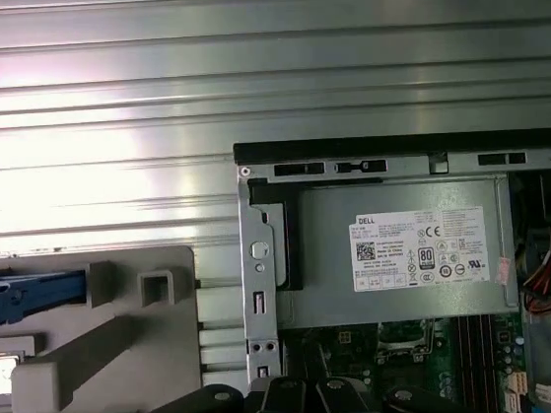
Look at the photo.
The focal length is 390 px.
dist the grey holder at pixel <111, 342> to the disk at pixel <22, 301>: 9.5 cm.
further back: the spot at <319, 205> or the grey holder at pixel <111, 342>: The grey holder at pixel <111, 342>.
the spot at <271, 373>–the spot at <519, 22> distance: 41.9 cm.
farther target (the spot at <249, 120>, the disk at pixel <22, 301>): The spot at <249, 120>.
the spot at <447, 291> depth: 21.7 cm.
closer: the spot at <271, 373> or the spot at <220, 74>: The spot at <271, 373>.
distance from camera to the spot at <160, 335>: 36.2 cm.
